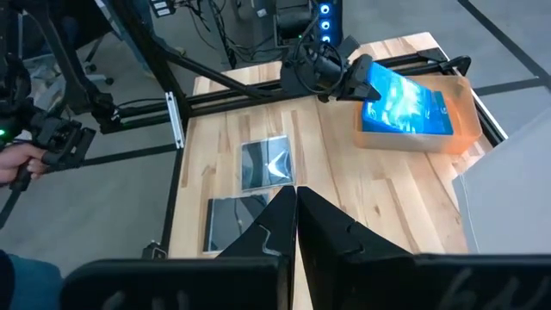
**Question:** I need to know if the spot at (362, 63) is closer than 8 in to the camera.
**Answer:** no

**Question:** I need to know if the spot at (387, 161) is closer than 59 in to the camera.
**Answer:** yes

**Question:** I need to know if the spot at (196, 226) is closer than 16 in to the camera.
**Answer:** no

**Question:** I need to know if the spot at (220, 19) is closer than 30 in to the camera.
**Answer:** no

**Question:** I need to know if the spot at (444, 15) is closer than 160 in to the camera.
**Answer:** yes

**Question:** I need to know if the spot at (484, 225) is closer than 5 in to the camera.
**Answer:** no

